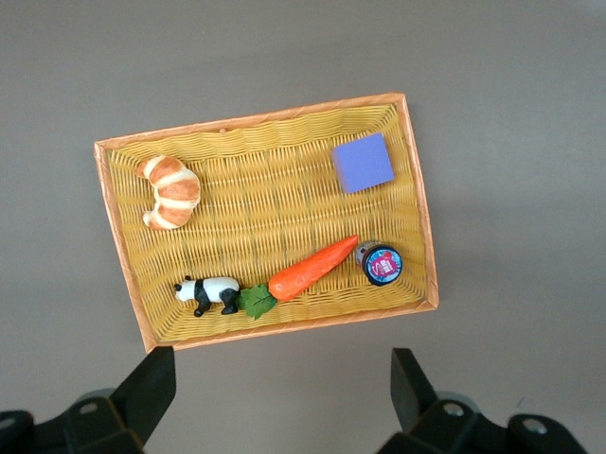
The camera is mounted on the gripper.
What's the spacing between the jaw tips and the basket seen at (275, 205)?
0.371m.
